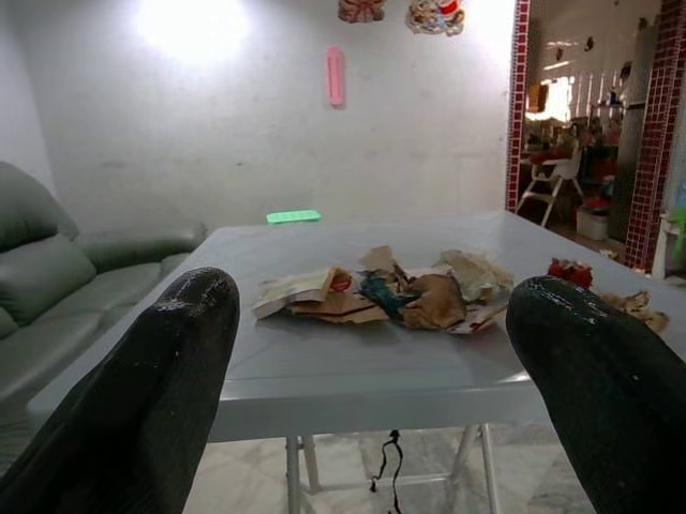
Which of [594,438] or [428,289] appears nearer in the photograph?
[594,438]

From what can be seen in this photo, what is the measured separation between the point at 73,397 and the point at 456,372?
1.257ft

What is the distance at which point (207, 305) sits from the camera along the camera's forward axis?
8.2cm

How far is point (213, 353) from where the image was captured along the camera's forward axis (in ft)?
0.275

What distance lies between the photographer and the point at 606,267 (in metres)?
0.675

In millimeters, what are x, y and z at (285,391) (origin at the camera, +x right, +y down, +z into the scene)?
(-54, 123, 388)

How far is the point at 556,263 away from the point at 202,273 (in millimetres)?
622

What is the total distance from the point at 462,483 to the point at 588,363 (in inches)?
50.96

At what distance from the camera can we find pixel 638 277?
2.042 feet

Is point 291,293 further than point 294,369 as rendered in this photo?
Yes

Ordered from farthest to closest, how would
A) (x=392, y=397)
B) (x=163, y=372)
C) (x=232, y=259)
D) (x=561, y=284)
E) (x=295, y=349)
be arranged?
(x=232, y=259), (x=295, y=349), (x=392, y=397), (x=561, y=284), (x=163, y=372)

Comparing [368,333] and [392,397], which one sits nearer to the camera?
[392,397]

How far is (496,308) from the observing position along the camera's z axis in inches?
19.38

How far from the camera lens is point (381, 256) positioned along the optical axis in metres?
0.622

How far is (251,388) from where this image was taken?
39.4cm

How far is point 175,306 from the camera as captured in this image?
0.077 meters

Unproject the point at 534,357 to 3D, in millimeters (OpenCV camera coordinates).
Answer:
(39, 22, 91)

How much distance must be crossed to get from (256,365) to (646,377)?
40.4 centimetres

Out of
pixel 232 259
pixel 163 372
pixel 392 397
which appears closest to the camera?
pixel 163 372

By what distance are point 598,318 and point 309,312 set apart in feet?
1.495

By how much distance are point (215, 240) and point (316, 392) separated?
0.681 meters

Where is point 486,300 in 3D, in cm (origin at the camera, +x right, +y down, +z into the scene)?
(17.5, 5.9, 54.6)

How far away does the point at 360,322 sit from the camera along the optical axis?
49.0 centimetres
